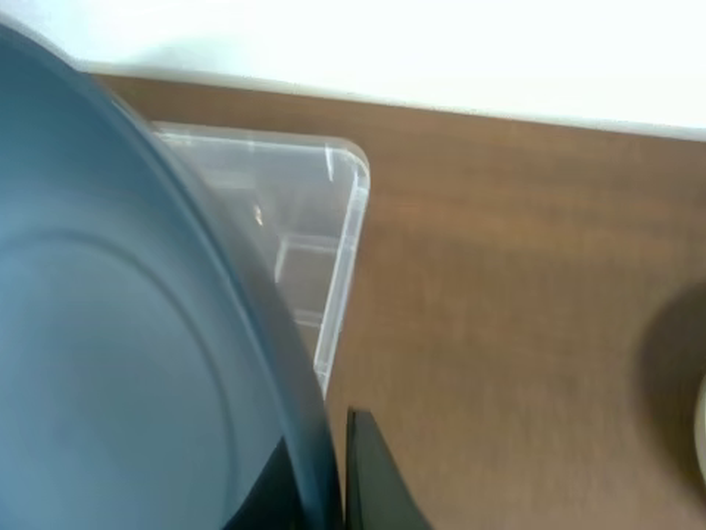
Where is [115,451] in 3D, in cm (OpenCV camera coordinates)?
(-6.7, 5.3, 13.0)

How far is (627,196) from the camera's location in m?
0.454

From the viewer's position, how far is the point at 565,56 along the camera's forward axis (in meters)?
0.428

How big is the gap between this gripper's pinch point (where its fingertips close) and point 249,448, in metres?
0.032

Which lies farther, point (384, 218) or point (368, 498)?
point (384, 218)

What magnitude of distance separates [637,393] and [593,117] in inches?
10.38

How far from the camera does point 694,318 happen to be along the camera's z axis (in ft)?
1.324

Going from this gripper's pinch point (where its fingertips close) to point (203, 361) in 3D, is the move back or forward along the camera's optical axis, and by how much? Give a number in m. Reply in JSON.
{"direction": "forward", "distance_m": 0.027}

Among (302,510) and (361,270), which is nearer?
(302,510)

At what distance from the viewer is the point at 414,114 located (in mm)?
512

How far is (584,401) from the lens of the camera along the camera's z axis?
383 mm

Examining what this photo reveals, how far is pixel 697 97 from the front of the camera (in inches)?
17.20

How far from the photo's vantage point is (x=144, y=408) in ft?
0.417

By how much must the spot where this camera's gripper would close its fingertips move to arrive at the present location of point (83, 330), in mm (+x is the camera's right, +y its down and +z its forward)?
(-70, -16, 36)

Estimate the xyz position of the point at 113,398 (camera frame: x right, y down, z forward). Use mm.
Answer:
(-67, 37, 129)

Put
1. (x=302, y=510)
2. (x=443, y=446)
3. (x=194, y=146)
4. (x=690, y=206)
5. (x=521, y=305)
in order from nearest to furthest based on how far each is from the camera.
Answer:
(x=302, y=510), (x=194, y=146), (x=443, y=446), (x=521, y=305), (x=690, y=206)

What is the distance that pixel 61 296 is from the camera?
13.2 cm

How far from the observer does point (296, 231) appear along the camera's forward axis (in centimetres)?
43.1

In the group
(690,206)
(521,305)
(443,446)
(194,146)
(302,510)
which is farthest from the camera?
(690,206)

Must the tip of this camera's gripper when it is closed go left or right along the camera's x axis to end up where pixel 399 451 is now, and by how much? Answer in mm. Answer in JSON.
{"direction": "right", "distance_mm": 43}

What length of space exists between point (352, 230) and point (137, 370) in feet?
0.656

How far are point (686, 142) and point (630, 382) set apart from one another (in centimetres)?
24.7

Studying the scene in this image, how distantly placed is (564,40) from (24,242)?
1.427ft

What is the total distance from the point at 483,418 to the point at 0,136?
0.361 m

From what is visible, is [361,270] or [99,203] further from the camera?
[361,270]

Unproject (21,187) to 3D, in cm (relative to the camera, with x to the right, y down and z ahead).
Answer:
(-9.5, -2.2, 13.0)

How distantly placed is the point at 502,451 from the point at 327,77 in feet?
1.299
